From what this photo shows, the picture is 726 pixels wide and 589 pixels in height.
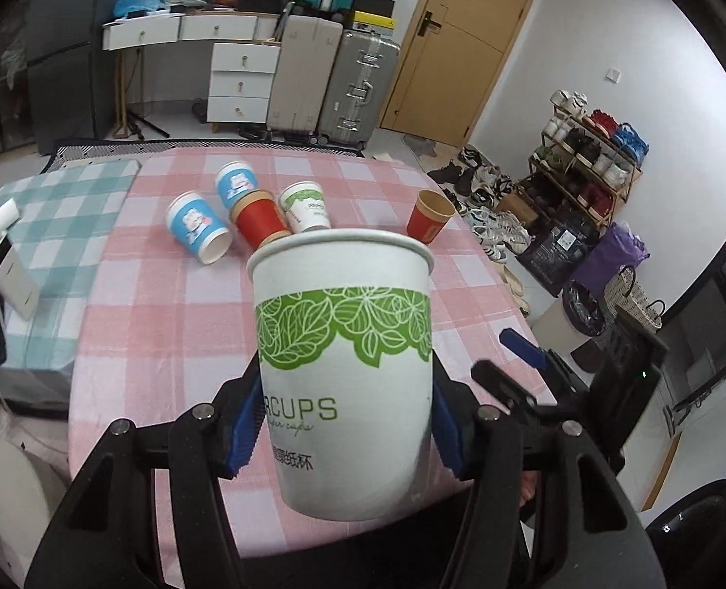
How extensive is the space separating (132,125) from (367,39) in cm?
156.1

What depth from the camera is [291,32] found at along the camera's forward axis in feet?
3.483

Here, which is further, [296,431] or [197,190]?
[197,190]

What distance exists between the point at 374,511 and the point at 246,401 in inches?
2.08

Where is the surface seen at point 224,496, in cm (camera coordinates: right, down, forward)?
(-12.9, 20.0, 21.8)

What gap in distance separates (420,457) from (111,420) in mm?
320

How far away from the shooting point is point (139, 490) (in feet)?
0.156

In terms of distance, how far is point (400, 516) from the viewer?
0.261 m

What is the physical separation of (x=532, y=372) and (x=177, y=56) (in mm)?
2379

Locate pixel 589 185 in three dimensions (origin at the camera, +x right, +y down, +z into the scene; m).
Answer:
(1.370, -0.621, 1.320)

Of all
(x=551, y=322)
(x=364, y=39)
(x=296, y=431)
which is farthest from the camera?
(x=364, y=39)

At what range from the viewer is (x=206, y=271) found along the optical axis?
0.366m

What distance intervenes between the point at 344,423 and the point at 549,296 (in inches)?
70.43

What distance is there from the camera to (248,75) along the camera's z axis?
119.9cm

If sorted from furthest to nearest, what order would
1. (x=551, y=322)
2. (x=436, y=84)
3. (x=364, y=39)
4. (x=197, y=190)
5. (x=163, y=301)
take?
(x=436, y=84)
(x=364, y=39)
(x=551, y=322)
(x=197, y=190)
(x=163, y=301)

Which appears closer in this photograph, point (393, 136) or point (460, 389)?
point (460, 389)

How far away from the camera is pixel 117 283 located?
30.2 cm

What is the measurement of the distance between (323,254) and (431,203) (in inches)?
19.26

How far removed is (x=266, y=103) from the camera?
1.380 meters

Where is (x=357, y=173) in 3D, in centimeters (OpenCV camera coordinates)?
(-1.1, -28.0, 65.1)

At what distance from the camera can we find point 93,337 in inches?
9.80

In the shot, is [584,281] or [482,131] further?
[482,131]

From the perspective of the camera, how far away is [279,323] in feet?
0.271
